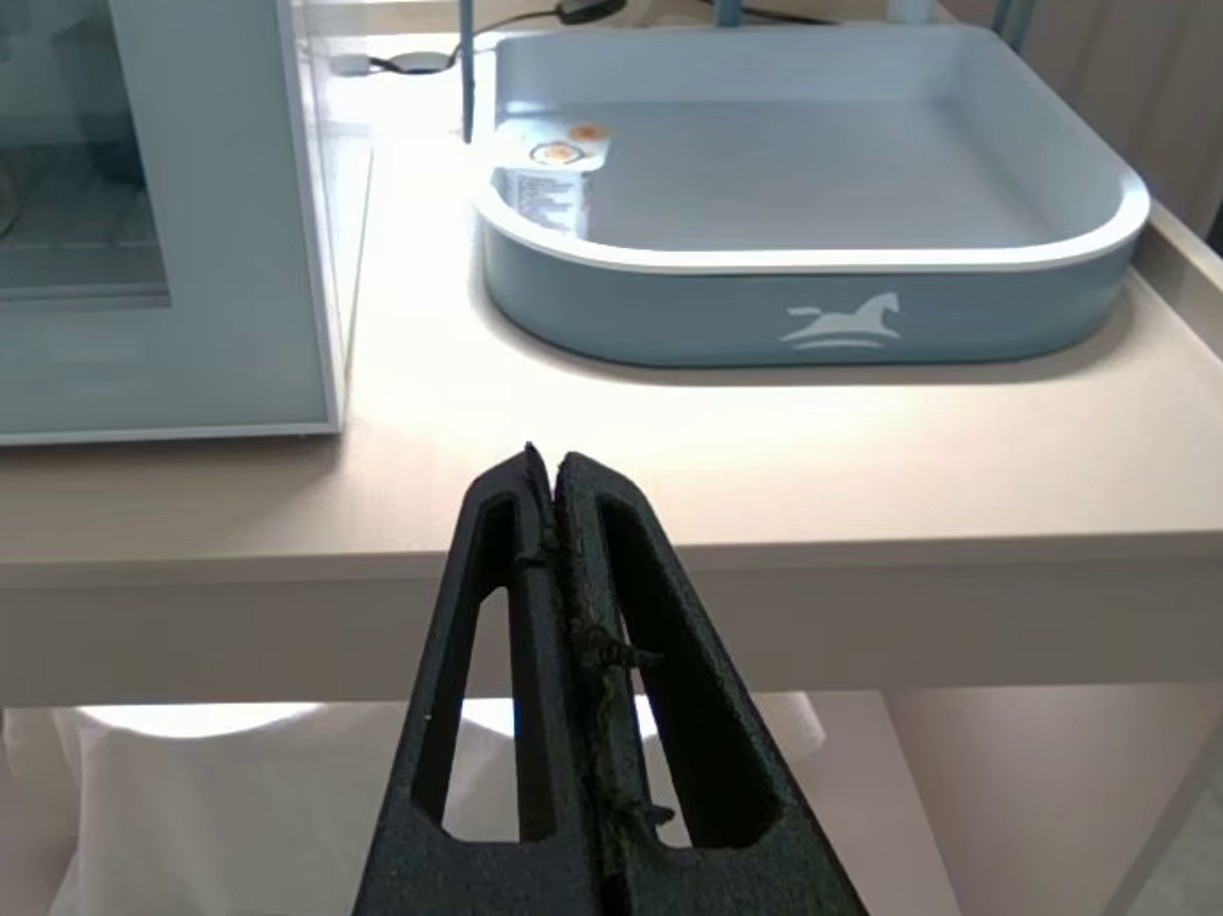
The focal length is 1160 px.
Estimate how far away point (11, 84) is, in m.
0.415
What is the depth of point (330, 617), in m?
0.493
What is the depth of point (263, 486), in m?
0.503
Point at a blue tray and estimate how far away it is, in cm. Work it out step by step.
Position in the image: (825, 294)
Opposite edges: (473, 202), (1145, 188)
Apparent size = sqrt((1145 - 473)^2 + (202 - 188)^2) = 672 px
Actual size ≈ 33.5 cm
Depth = focal length * actual size / apparent size = 1160 * 33.5 / 672 = 57.8 cm
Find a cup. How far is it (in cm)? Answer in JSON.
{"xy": [550, 172], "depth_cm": 60.0}
